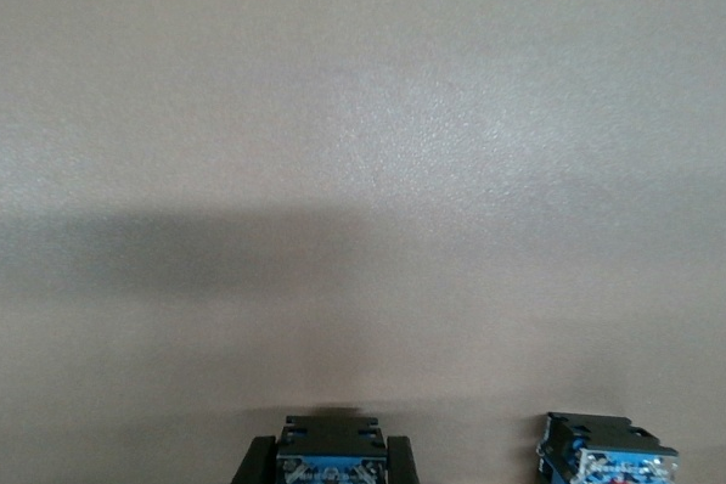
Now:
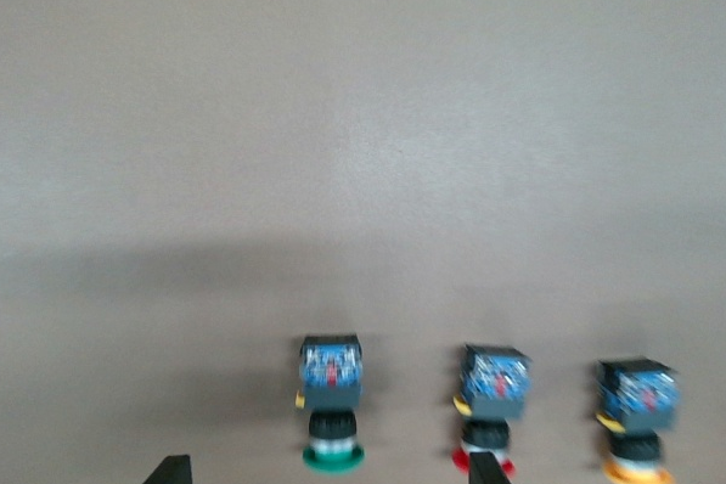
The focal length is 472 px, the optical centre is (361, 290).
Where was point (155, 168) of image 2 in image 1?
[9, 110]
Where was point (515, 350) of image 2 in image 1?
[636, 428]
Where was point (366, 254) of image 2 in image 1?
[386, 265]
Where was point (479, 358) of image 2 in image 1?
[584, 448]
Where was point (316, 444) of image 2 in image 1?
out of view
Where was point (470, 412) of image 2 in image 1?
out of view
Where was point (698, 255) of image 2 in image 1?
out of view
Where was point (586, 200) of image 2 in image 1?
out of view
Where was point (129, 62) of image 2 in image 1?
out of view
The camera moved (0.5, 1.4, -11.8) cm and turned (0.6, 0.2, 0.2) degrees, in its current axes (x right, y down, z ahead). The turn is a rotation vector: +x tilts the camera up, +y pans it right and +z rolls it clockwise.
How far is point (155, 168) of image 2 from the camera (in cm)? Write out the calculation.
Match in image 1: (9, 110)
Lens distortion: small
With the camera's turn undone = (9, 110) rotated by (-0.6, -0.2, -0.2) degrees = (7, 116)
Parallax in x = 7 - 155 = -148 px
Pixels from centre = 7 - 361 = -354 px
Depth = (focal length × move right - pixels from centre × move ahead) / parallax = (472 × 0.5 - (-354) × (-11.8)) / (-148) = (236 - 4177.2) / (-148) = -3941.2 / (-148) = 26.6 cm
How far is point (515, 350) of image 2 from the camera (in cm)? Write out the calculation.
Match in image 1: (636, 428)
Lens distortion: small
With the camera's turn undone = (636, 428) rotated by (-0.6, -0.2, -0.2) degrees = (635, 432)
Parallax in x = 635 - 515 = 120 px
Pixels from centre = 635 - 361 = 274 px
Depth = (focal length × move right - pixels from centre × move ahead) / parallax = (472 × 0.5 - 274 × (-11.8)) / 120 = (236 - (-3233.2)) / 120 = 3469.2 / 120 = 28.9 cm
